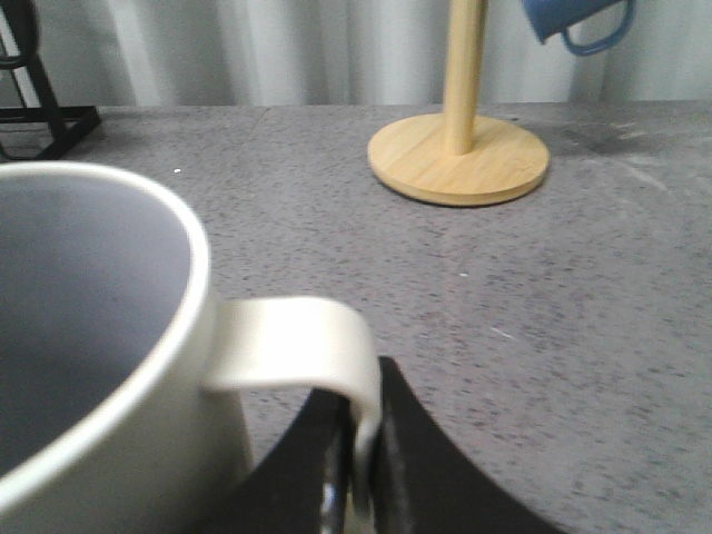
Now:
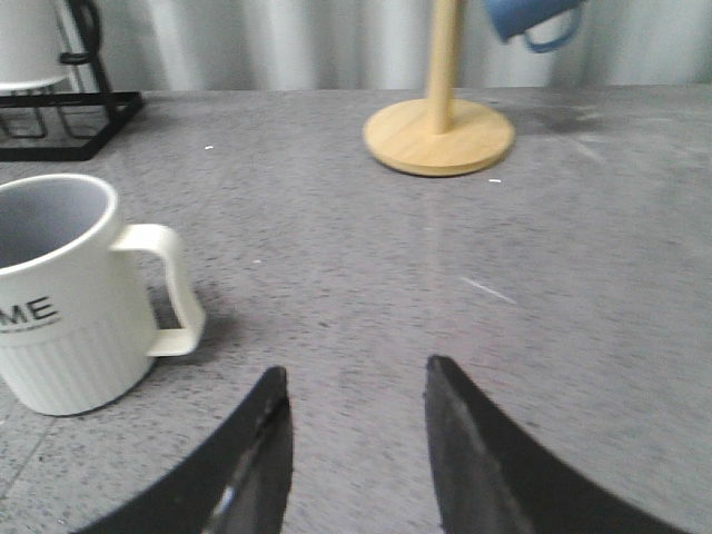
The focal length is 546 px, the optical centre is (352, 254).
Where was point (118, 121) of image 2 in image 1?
[64, 140]
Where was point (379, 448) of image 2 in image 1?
out of view
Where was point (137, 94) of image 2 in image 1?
[91, 109]
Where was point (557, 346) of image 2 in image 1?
[679, 451]
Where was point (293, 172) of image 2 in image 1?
[282, 202]
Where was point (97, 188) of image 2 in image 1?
out of view
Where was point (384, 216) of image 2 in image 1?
[403, 257]
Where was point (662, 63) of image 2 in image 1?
[699, 77]
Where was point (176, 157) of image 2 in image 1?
hidden
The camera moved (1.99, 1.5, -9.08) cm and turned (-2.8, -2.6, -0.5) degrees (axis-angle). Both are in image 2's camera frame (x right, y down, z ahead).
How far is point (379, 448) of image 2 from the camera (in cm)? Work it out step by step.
In image 1: out of view, so can't triangulate
Depth ≈ 25.0 cm
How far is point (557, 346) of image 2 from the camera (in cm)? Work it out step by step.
In image 1: (679, 451)
Lens distortion: small
Without the rotation = (679, 451) rotated by (2.8, 2.6, 0.5) degrees = (706, 429)
Shift in x = 706 − 557 = 149 px
Pixels from centre = 706 − 352 = 354 px
Depth = (focal length × move right − pixels from centre × move ahead) / shift = (546 × 1.99 − 354 × (-9.08)) / 149 = (1086.54 − (-3214.32)) / 149 = 4300.86 / 149 = 28.9 cm
